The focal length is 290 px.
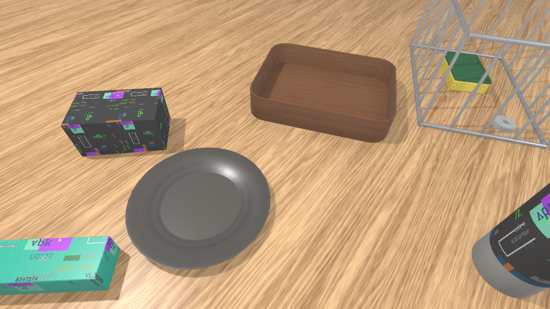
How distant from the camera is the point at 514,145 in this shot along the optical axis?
0.510 metres

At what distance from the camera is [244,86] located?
0.600 m

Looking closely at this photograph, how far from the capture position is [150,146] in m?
0.466

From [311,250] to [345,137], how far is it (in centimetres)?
21.7

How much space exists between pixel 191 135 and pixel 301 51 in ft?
0.986

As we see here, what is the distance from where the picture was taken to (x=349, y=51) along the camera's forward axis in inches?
27.70

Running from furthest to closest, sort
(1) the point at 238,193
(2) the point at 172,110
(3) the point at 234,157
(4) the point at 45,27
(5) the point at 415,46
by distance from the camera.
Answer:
(4) the point at 45,27
(5) the point at 415,46
(2) the point at 172,110
(3) the point at 234,157
(1) the point at 238,193

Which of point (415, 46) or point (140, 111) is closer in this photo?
point (140, 111)

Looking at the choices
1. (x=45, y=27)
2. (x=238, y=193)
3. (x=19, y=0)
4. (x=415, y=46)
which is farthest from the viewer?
(x=19, y=0)

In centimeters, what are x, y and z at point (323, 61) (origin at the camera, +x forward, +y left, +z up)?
(63.0, -10.5, 20.1)

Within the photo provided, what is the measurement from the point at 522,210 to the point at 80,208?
533 millimetres

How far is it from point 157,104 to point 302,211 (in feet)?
0.890

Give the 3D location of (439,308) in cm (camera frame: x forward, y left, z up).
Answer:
(33.3, -18.6, -17.5)

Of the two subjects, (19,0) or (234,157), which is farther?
(19,0)

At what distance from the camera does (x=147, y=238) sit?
36.4 centimetres

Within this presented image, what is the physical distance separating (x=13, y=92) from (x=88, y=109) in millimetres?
263

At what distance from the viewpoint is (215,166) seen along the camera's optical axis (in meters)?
0.449

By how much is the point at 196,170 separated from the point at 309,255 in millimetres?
207

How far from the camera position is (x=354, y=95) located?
1.922 feet

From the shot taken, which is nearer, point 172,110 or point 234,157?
point 234,157

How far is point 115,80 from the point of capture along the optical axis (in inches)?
23.62

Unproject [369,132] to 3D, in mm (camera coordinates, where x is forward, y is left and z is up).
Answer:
(488, -157, 36)

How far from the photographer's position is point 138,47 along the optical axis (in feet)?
2.252
